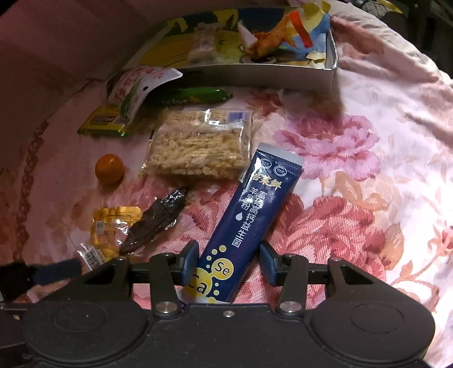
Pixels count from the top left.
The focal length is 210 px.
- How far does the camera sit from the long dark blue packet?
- 0.137 meters
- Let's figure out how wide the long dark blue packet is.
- 0.031 meters
